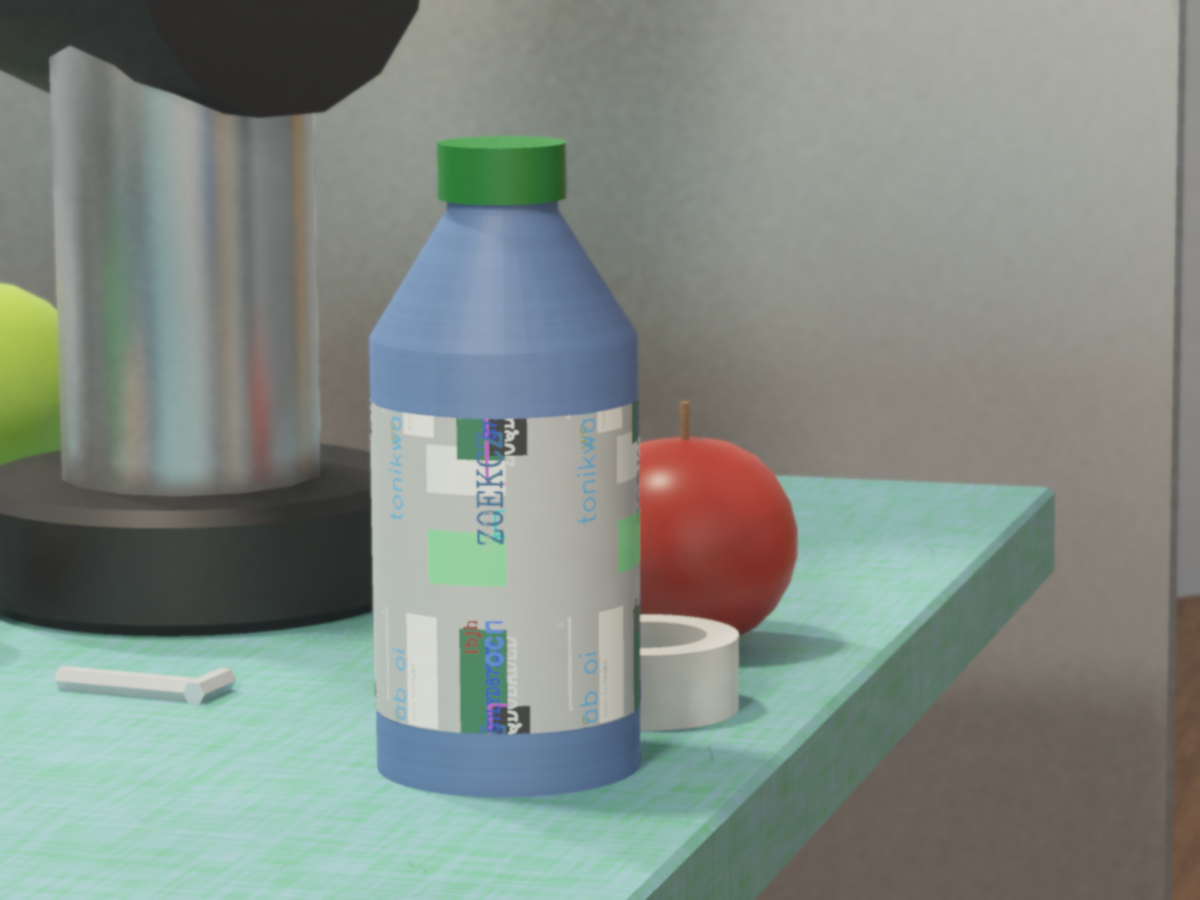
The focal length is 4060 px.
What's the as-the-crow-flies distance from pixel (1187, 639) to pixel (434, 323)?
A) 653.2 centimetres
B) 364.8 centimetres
B

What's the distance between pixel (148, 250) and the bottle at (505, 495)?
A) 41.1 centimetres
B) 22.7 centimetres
B

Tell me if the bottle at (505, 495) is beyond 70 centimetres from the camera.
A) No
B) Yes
B

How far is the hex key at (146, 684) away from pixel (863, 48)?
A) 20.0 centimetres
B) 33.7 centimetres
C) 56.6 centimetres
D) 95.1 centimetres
C

